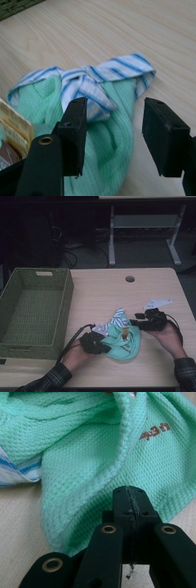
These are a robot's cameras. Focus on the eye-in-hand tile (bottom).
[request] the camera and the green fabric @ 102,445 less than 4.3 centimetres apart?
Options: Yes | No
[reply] No
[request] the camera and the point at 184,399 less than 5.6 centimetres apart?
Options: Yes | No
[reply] No
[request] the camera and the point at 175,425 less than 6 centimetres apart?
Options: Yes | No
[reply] No
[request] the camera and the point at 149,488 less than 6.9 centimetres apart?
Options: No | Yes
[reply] No
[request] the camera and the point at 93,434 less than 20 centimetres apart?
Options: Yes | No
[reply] Yes
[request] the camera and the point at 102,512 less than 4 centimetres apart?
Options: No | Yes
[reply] No
